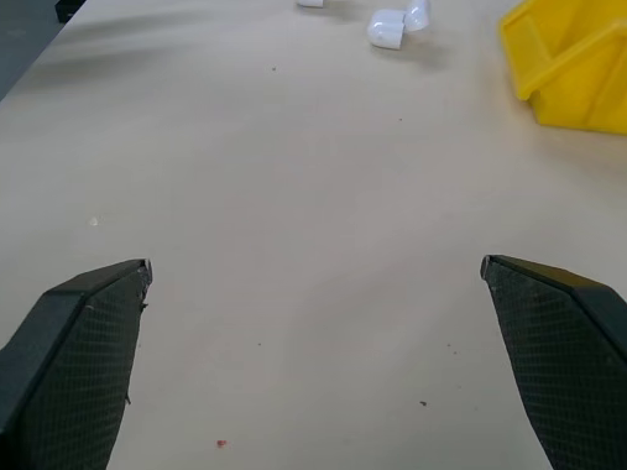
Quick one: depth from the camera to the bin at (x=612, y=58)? 33.5 cm
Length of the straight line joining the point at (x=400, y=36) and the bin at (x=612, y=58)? 16.7 cm
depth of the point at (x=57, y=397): 6.1 cm
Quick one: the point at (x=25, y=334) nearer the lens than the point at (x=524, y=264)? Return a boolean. true
